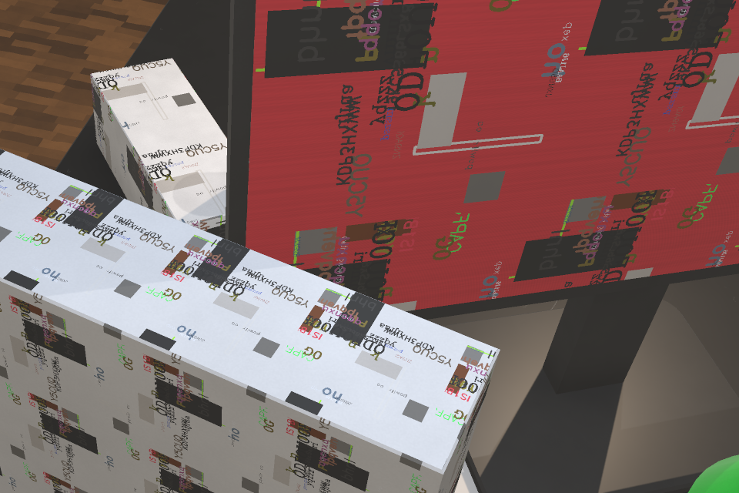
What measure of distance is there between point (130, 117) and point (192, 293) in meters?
0.493

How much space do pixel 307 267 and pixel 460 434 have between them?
0.246m

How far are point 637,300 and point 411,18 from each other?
0.305 m

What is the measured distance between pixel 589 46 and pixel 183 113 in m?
0.407

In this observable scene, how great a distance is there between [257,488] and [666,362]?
1.612ft

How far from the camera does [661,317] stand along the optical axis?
30.72 inches

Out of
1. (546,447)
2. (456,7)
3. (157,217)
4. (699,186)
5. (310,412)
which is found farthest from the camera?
(546,447)

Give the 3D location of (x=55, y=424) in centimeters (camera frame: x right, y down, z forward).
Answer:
(-11.5, 6.5, 36.1)

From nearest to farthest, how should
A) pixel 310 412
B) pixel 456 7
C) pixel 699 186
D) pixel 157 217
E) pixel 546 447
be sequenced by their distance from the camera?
pixel 310 412 < pixel 157 217 < pixel 456 7 < pixel 699 186 < pixel 546 447

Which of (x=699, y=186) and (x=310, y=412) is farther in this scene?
(x=699, y=186)

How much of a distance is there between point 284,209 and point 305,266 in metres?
0.045

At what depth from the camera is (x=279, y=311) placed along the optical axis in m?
0.320

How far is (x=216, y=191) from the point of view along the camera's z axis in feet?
2.399

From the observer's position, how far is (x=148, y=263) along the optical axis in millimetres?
329

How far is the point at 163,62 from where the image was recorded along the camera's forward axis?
2.762 ft

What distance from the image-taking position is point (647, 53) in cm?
49.1

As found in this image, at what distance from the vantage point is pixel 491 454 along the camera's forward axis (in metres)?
0.667

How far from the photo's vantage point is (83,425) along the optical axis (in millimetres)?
353

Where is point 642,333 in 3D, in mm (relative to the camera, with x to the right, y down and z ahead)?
(190, 61, 688)

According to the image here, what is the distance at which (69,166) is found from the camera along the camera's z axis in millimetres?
844

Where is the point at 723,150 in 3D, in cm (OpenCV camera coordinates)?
(20.1, -5.4, 56.0)

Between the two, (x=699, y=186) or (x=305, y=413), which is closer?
(x=305, y=413)
